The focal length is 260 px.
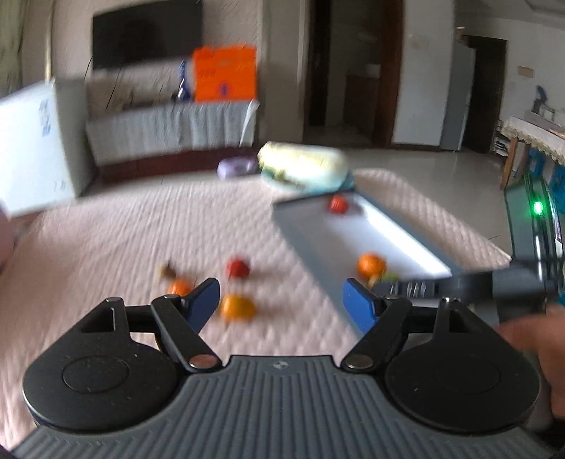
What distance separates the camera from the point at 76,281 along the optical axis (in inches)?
11.79

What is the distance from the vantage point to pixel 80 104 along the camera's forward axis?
4.574ft

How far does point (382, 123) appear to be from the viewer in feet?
8.414

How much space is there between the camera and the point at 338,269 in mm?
356

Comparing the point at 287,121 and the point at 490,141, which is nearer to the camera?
the point at 287,121

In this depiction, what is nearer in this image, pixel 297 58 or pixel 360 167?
pixel 297 58

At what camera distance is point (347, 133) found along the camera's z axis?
303.4cm

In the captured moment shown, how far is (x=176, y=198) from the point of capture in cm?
52.2

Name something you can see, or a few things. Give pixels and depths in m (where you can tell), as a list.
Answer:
- yellow-orange fruit (237, 308): 0.268 m
- tray (311, 243)

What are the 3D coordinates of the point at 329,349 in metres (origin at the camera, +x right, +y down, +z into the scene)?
(0.051, 0.135, 0.250)

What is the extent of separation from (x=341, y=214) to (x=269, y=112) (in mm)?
1862

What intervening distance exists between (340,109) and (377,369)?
3828 millimetres

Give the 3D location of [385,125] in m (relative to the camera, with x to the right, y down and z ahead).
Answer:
(1.114, -1.026, 2.531)

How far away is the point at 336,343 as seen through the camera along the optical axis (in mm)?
257

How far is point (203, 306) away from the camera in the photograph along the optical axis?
0.397ft

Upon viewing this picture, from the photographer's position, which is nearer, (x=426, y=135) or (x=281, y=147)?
(x=281, y=147)

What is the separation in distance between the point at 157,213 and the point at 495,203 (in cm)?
250.6

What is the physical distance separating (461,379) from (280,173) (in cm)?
56.1
